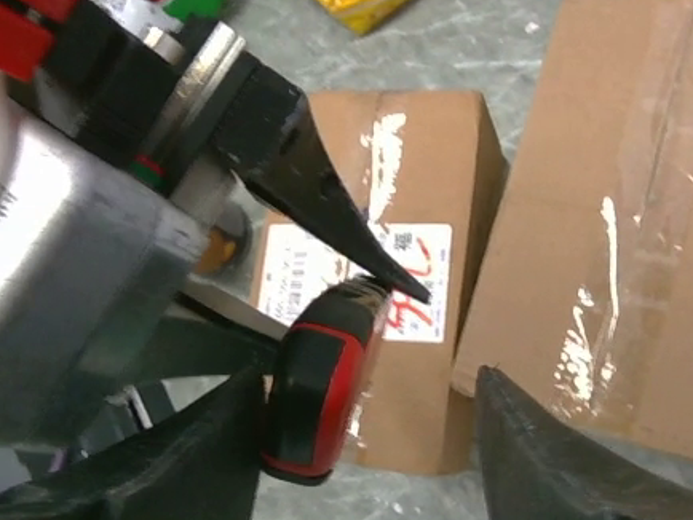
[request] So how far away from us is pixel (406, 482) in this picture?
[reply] About 0.457 m
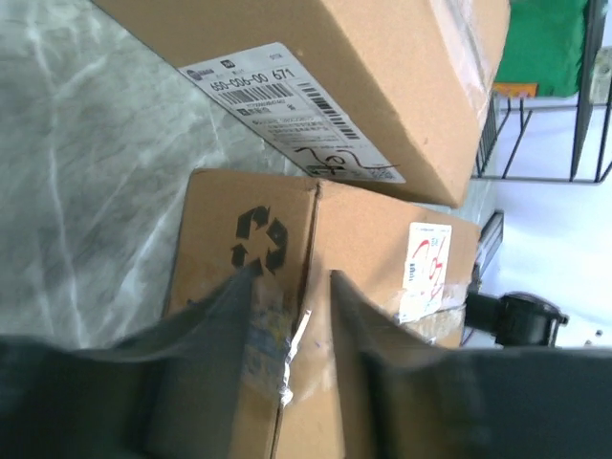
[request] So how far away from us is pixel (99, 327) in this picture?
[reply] About 0.183 m
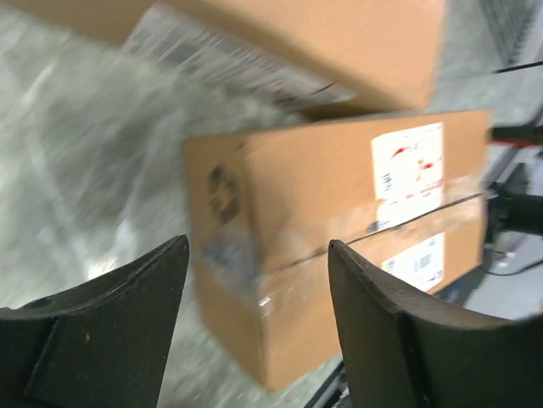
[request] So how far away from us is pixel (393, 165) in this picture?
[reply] About 0.224 m
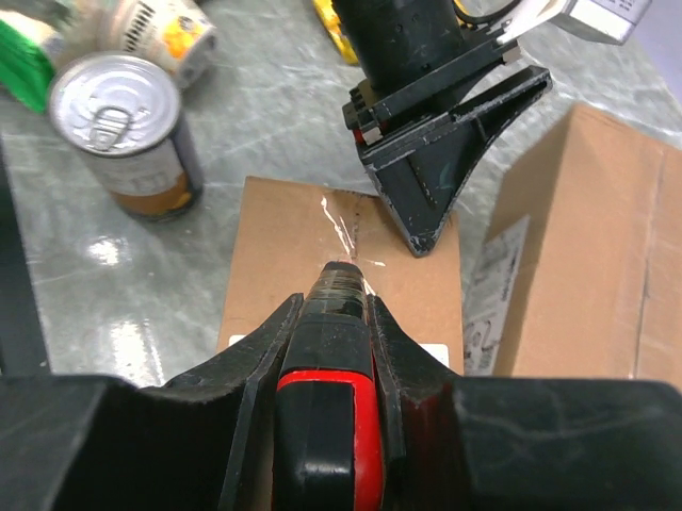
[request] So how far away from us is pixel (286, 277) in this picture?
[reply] About 0.250 m
